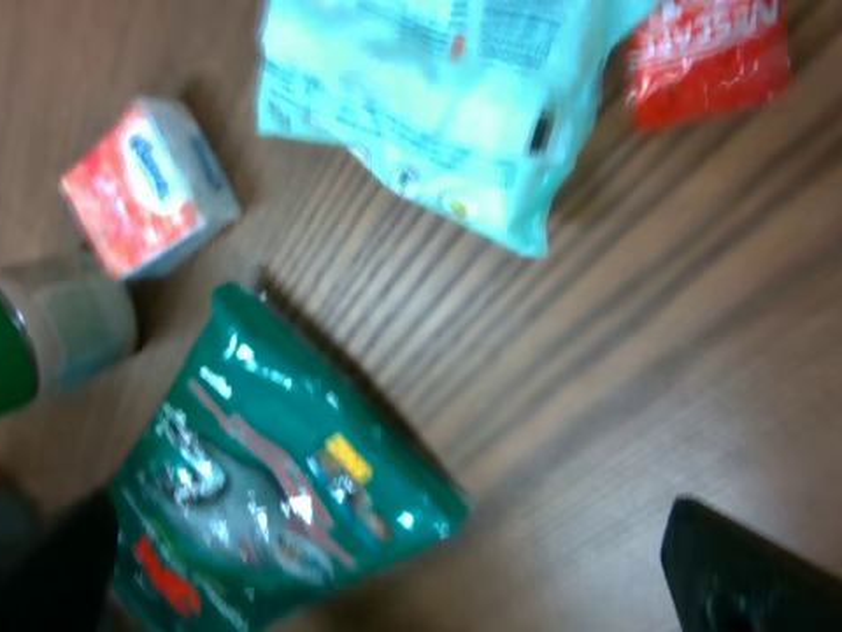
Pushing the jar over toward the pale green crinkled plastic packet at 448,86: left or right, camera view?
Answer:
right
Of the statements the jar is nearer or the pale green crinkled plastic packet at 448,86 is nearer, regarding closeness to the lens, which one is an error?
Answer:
the jar is nearer
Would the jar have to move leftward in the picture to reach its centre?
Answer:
no
